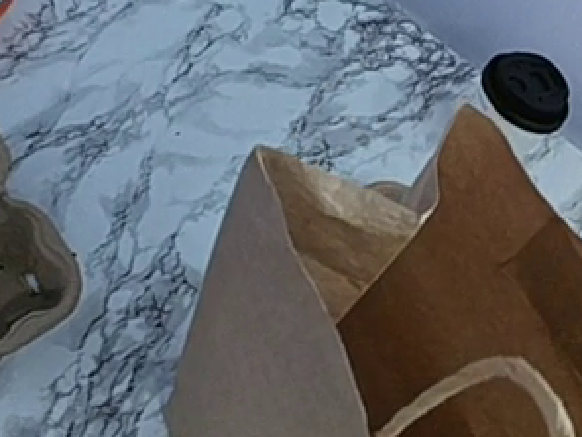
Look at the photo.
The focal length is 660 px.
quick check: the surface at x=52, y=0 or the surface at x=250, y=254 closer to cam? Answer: the surface at x=250, y=254
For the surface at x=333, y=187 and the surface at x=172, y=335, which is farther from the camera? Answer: the surface at x=172, y=335
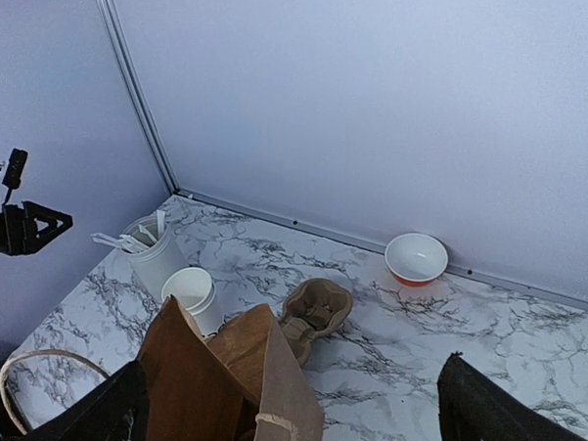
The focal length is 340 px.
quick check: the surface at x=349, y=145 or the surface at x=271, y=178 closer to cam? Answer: the surface at x=349, y=145
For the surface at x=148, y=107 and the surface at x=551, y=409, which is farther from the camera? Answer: the surface at x=148, y=107
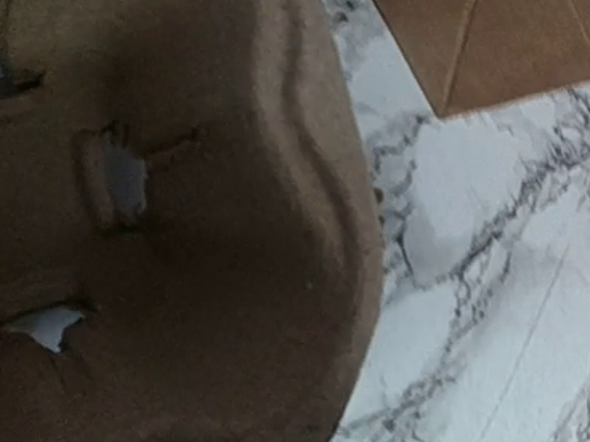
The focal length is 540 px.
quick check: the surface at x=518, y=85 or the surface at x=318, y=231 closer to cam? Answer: the surface at x=318, y=231
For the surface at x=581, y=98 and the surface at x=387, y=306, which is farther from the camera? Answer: the surface at x=581, y=98
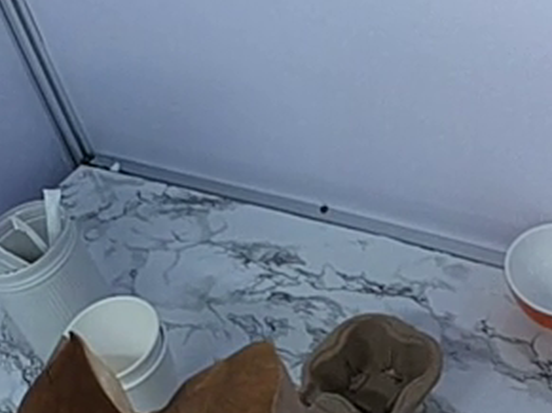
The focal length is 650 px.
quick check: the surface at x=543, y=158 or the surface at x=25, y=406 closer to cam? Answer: the surface at x=25, y=406
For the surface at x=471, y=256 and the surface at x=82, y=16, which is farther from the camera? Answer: the surface at x=82, y=16
